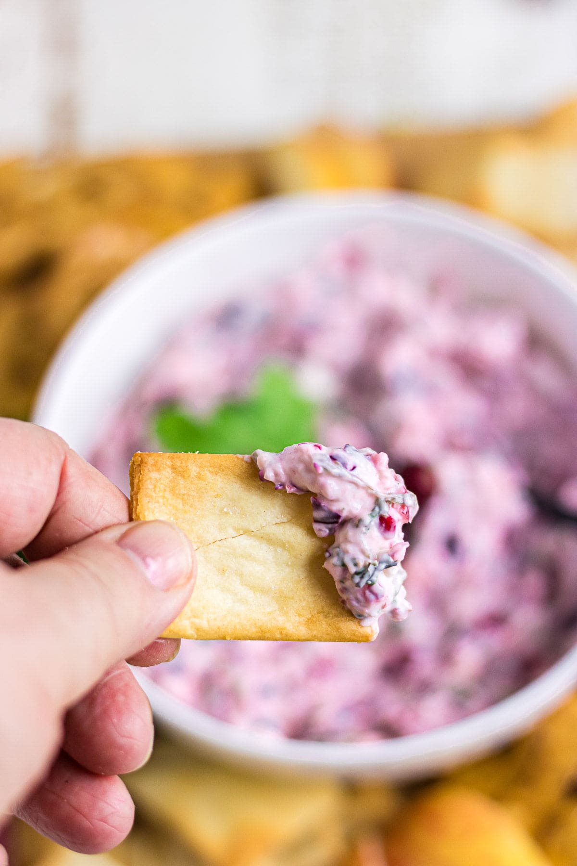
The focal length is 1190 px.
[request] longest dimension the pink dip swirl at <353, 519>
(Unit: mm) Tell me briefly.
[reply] Approximately 38 millimeters.
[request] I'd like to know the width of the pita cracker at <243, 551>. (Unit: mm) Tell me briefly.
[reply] Around 40 millimeters across.
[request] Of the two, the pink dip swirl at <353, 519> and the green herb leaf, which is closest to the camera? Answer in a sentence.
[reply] That would be the pink dip swirl.
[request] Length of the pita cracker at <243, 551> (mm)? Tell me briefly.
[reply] About 58 millimeters, I think.
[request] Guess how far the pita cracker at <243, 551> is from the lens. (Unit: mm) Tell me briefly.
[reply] 241 millimeters or so.
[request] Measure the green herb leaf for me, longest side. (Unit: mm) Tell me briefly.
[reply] 47 millimeters or so.
